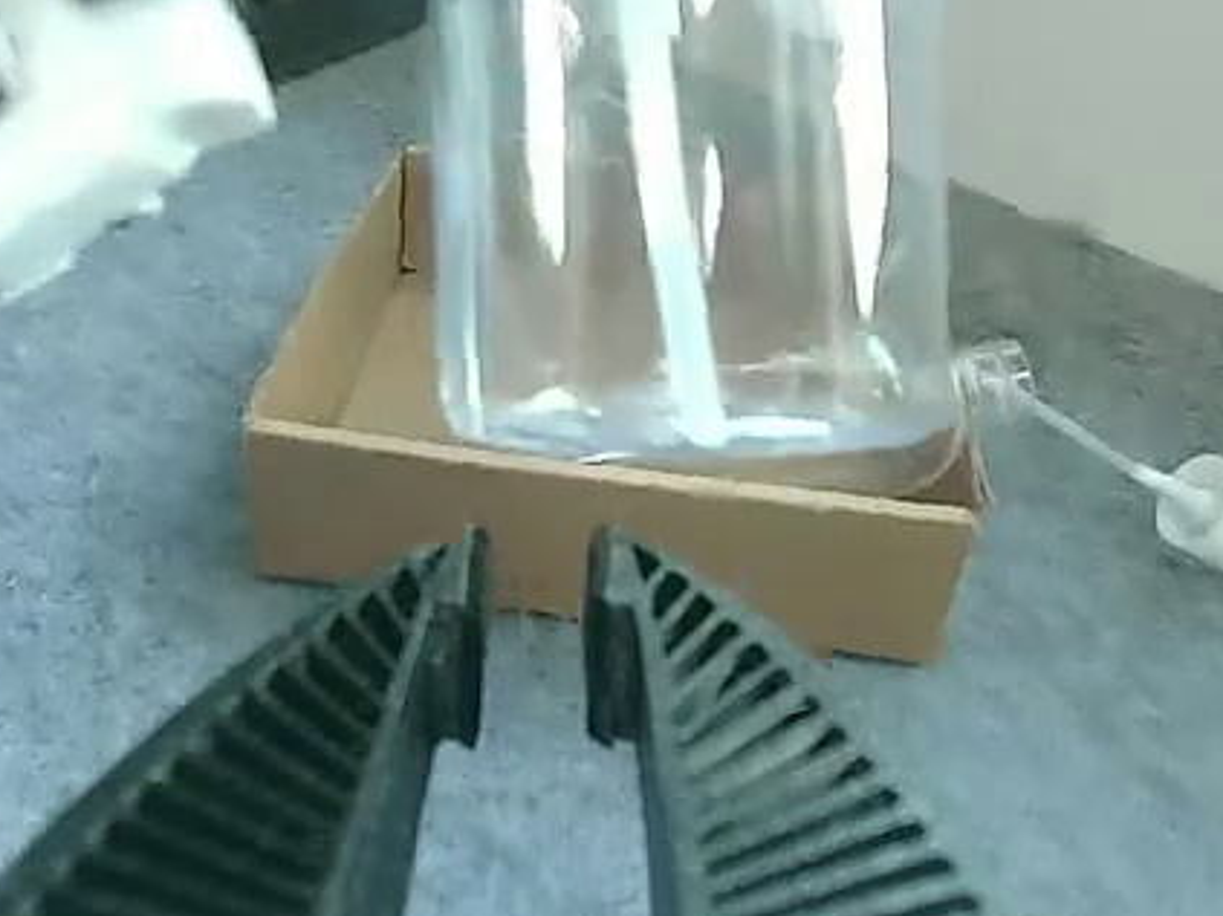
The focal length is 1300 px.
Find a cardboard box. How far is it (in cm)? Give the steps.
Location: (359, 472)
Edges: (288, 334), (885, 657)
Size in the image = sqrt((885 - 288)^2 + (657 - 334)^2) = 679 px
Physical size ≈ 15.3 cm
Distance from the camera = focal length * physical size / size in the image = 1300 * 15.3 / 679 = 29.3 cm
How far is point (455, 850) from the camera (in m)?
0.23
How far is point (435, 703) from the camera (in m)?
0.10
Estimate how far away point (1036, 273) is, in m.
0.45
